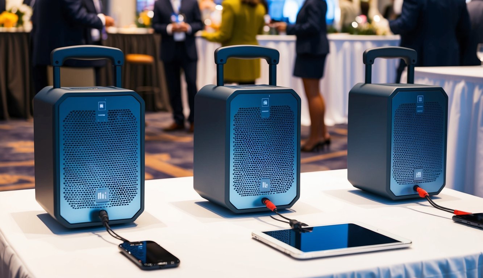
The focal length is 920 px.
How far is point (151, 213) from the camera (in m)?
1.76
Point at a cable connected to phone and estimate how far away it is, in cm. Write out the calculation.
Location: (436, 205)
Endpoints: (412, 188), (471, 214)
Apparent span = sqrt((471 - 412)^2 + (214 - 188)^2) = 64 px
Actual span ≈ 12.6 cm
Distance from the camera = focal length * actual span / apparent span = 920 * 12.6 / 64 = 181.1 cm
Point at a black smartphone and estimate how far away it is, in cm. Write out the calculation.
Location: (149, 255)
Endpoints: (119, 247), (179, 263)
Apparent span = sqrt((179 - 119)^2 + (263 - 247)^2) = 62 px
Actual span ≈ 10.7 cm
Distance from the camera = focal length * actual span / apparent span = 920 * 10.7 / 62 = 158.8 cm
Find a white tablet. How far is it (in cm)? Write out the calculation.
Location: (330, 240)
Endpoints: (254, 238), (408, 240)
Apparent span = sqrt((408 - 254)^2 + (240 - 238)^2) = 154 px
Actual span ≈ 27.2 cm
Distance from the camera = focal length * actual span / apparent span = 920 * 27.2 / 154 = 162.5 cm
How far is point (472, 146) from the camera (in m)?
2.53
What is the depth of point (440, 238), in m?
1.66
